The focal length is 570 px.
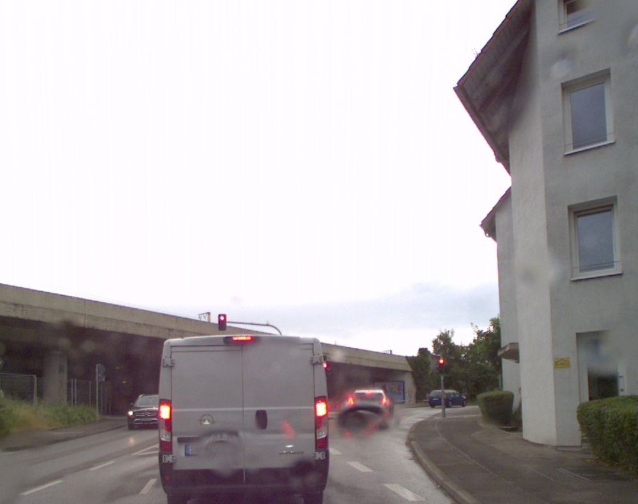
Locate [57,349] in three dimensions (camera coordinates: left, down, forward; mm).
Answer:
(17184, 6149, 35452)

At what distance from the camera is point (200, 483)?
616 cm

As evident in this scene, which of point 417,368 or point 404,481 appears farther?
point 417,368

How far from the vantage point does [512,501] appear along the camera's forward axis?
6.91 metres

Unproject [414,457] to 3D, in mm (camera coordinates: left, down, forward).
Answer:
(-2144, 4569, 12631)

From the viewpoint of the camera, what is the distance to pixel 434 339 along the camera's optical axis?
81.6 metres

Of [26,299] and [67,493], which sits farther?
[26,299]

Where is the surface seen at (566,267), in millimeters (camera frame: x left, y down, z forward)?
(-5213, 463, 13283)

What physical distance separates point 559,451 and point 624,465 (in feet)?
8.28

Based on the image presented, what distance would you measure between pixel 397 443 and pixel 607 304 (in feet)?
20.9

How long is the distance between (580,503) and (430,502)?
5.75 feet

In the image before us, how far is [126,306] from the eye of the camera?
121 feet

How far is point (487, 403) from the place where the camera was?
21.1 m

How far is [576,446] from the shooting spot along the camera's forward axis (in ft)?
40.1

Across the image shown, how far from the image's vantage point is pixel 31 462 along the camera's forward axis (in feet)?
39.9

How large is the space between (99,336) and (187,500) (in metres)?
33.1

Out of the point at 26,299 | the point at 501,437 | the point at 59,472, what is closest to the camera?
the point at 59,472

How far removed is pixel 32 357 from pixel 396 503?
137 feet

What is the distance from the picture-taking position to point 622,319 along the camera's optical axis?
492 inches

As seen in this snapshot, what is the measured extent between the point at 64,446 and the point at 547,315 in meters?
14.1

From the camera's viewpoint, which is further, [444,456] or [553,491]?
[444,456]

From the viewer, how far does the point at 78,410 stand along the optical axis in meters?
27.2

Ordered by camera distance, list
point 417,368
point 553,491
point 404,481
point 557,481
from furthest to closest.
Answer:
point 417,368, point 404,481, point 557,481, point 553,491
